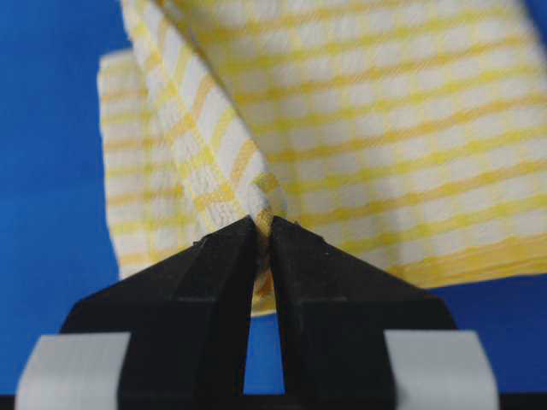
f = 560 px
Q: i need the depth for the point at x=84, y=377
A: About 7.3 cm
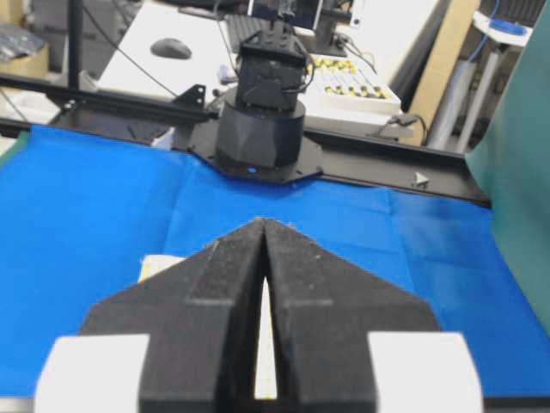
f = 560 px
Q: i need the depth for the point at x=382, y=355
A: About 7.8 cm
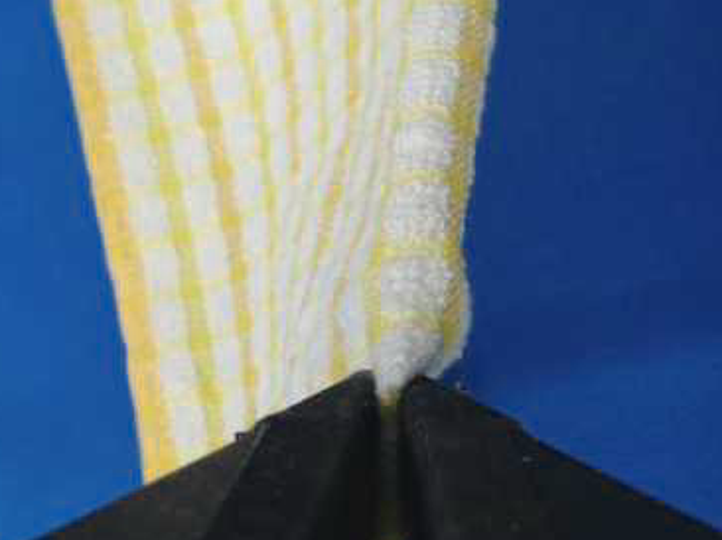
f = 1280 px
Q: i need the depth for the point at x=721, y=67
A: About 30.3 cm
